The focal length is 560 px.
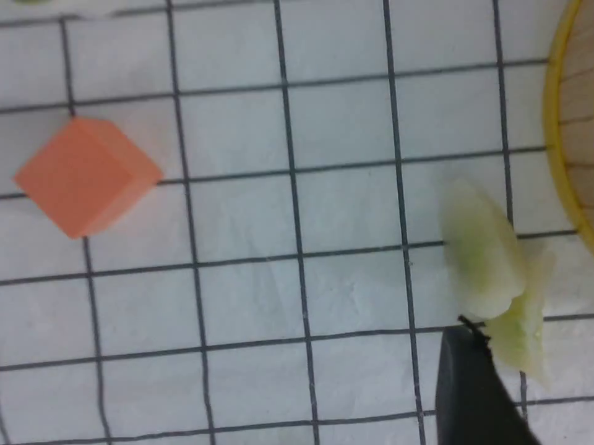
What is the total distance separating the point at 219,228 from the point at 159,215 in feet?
0.093

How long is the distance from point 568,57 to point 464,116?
0.047 metres

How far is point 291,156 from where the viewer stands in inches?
10.02

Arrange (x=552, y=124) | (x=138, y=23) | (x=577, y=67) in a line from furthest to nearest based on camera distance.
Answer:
(x=138, y=23) → (x=552, y=124) → (x=577, y=67)

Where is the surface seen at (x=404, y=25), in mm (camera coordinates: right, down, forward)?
(48, -88, 249)

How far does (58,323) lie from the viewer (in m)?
0.266

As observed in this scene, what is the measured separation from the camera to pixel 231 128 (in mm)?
256

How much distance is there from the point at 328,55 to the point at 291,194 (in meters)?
0.065

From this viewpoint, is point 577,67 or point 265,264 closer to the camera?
point 577,67

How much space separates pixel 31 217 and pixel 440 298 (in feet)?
0.627

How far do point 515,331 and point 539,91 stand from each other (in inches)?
4.26

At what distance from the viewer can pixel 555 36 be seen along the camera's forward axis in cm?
23.7

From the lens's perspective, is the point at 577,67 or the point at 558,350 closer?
the point at 577,67

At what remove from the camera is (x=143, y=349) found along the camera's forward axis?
263mm

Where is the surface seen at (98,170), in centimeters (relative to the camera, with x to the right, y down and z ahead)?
(-7.8, -2.0, 22.6)

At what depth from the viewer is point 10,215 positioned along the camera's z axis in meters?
0.266

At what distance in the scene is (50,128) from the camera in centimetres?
26.3

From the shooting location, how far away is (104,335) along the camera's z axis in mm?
264

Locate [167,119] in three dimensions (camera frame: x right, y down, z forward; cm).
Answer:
(-5.8, -4.7, 25.8)

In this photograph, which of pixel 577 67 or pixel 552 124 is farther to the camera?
pixel 552 124

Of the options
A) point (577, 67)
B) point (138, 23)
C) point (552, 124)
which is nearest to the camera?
point (577, 67)

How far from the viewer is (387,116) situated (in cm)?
25.1

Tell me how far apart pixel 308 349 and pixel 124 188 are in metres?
0.108
